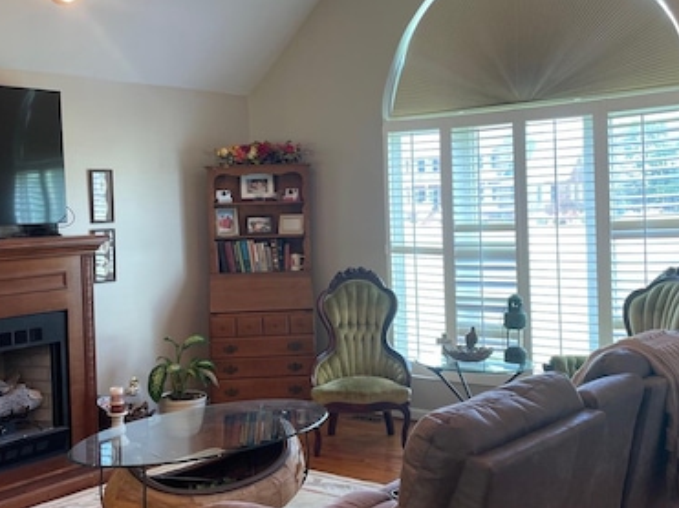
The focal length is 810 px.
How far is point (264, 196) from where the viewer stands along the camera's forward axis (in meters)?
6.07

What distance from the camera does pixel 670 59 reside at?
15.8ft

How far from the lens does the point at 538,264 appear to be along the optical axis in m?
5.35

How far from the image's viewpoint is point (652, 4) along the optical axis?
4.88 m

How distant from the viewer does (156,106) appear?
5.87 meters

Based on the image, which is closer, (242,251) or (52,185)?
(52,185)

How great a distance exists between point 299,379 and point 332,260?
0.95 meters

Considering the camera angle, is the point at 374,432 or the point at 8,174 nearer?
the point at 8,174

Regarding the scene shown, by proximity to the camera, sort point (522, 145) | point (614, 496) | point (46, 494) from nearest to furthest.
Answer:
point (614, 496) < point (46, 494) < point (522, 145)

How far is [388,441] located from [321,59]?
113 inches

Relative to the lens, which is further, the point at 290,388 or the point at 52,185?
the point at 290,388

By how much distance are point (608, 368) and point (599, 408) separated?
0.33m

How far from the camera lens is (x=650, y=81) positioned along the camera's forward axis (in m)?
4.88

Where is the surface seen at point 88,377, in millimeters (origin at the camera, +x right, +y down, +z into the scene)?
(-1540, 757, 4948)

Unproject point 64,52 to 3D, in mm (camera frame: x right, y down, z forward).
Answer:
(-1750, -1289, 5073)

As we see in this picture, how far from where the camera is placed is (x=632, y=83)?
4.95 metres

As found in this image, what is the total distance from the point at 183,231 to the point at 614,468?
418 cm

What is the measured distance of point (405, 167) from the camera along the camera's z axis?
231 inches

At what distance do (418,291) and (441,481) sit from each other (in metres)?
3.85

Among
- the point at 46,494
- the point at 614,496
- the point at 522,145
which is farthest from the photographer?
the point at 522,145

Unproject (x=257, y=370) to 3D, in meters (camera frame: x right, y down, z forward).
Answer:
(-0.60, 0.84, 5.88)

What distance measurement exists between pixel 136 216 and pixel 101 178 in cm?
41

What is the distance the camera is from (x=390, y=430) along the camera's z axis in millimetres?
5598
